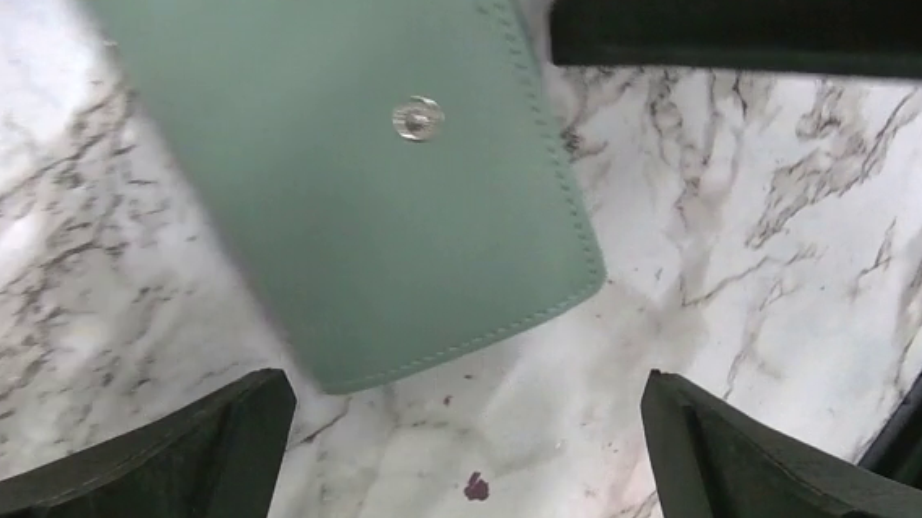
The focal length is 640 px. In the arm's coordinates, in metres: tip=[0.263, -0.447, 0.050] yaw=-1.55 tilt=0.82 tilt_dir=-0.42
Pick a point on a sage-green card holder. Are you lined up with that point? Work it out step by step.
Sage-green card holder: pixel (331, 69)
Going straight down, the gripper lands at: (424, 361)
Error right in the picture ≈ -0.029 m
Error up in the picture ≈ 0.070 m
Picture right, in the arm's axes = (cos(yaw), sin(yaw)) = (cos(-1.55), sin(-1.55)) = (0.021, -1.000)
Picture up, in the arm's axes = (-sin(yaw), cos(yaw)) = (1.000, 0.021)
Move = error right * picture right + error up * picture up = -0.029 * (0.021, -1.000) + 0.070 * (1.000, 0.021) = (0.069, 0.030) m
New position = tip + move = (0.263, -0.447) + (0.069, 0.030) = (0.332, -0.417) m
Length of the move = sqrt(0.069^2 + 0.030^2) = 0.075 m
Lined up (within 0.02 m)? 0.075 >= 0.02, so no
